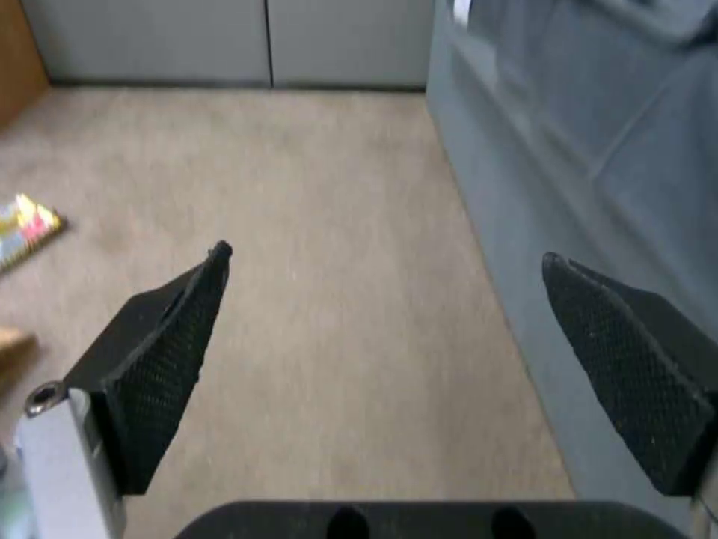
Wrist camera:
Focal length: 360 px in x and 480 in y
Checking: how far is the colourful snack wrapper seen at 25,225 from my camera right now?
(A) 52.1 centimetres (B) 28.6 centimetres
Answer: (A) 52.1 centimetres
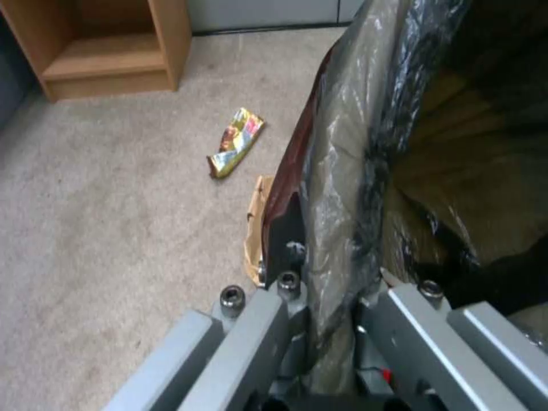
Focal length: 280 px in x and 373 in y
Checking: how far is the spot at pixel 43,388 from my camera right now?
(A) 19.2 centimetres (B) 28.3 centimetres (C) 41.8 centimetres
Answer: (C) 41.8 centimetres
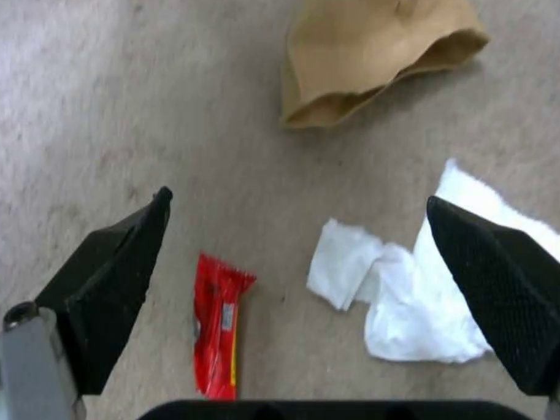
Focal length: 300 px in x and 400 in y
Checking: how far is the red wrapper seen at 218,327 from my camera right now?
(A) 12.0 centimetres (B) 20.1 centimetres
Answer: (B) 20.1 centimetres
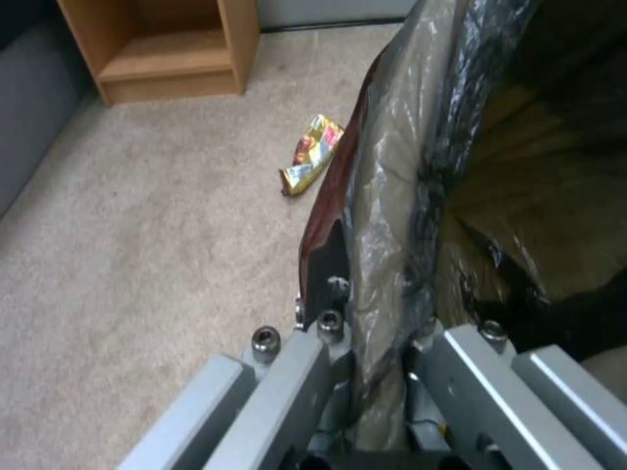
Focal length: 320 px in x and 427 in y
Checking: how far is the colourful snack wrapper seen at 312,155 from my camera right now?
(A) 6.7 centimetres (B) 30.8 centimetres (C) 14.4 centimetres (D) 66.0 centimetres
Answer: (D) 66.0 centimetres
